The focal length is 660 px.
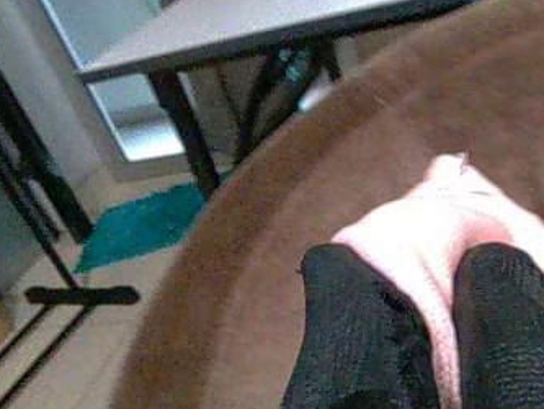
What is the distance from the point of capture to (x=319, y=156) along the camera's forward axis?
1.556 feet

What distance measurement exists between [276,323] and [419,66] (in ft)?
0.715

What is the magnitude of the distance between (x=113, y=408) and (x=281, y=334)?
0.380 ft

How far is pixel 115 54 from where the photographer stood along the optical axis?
2.682 feet

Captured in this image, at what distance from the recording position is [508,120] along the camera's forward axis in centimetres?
45.0

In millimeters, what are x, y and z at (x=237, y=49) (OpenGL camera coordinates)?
(-34, 162, -713)

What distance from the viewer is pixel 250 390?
401 millimetres

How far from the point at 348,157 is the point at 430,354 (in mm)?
400

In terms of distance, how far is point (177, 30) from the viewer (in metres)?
0.824

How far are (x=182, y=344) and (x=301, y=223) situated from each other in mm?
107

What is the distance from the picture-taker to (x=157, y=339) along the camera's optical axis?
0.440 metres

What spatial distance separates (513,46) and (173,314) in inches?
11.86

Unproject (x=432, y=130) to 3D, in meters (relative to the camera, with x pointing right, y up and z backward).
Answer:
(0.114, 0.053, -0.462)

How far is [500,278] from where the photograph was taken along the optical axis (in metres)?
0.078

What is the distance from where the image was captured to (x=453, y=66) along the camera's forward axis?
18.72 inches

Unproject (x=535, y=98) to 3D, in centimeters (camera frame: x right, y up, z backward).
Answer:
(18.4, 7.4, -44.7)

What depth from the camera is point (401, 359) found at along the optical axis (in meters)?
0.067
